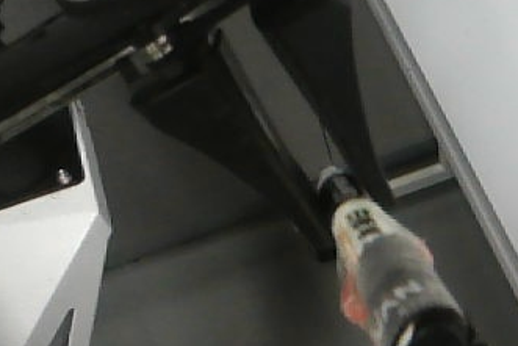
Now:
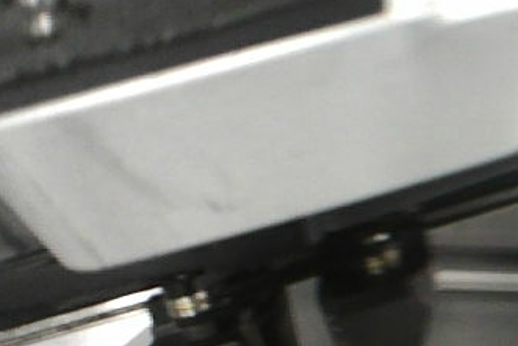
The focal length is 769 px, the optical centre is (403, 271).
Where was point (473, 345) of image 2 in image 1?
hidden
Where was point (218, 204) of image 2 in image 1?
moved
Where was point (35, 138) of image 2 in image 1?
out of view
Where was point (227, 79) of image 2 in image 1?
out of view
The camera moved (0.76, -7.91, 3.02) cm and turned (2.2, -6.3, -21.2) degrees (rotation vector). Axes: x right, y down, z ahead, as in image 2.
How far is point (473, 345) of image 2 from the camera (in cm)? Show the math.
Match in image 1: hidden, so can't triangulate
Estimated depth ~ 131.8 cm
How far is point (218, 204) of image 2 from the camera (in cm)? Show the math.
Match in image 1: it moved, so can't triangulate
Estimated depth ~ 9.3 cm
